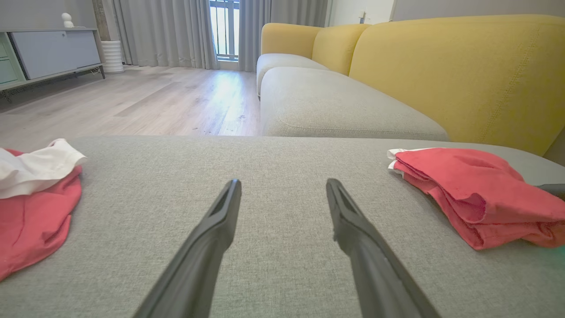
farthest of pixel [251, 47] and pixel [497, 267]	Pixel [251, 47].
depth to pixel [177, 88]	2.145 m.
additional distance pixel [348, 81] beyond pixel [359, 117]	0.509 m.
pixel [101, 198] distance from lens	0.223 m.
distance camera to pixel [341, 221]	0.084 m.
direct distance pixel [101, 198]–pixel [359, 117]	0.614 m.
